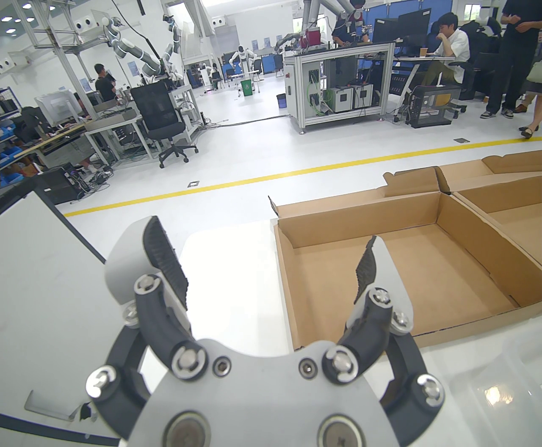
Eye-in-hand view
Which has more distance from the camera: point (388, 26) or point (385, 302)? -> Comparing point (388, 26) and point (385, 302), the more distant object is point (388, 26).
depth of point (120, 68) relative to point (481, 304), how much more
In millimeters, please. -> Compared with point (481, 304), point (120, 68) is farther from the lens by 3583 millimeters.
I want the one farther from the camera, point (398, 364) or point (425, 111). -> Between point (398, 364) and point (425, 111), the more distant from the lens is point (425, 111).
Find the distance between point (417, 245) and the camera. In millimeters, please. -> The z-distance from the camera to point (417, 245) is 352 millimeters.
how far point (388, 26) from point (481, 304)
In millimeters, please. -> The distance from point (388, 26) to point (481, 304) is 3432 millimeters.
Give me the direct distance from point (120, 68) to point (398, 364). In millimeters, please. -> Measured point to point, point (120, 68) and point (398, 364) are 5815 millimeters apart.
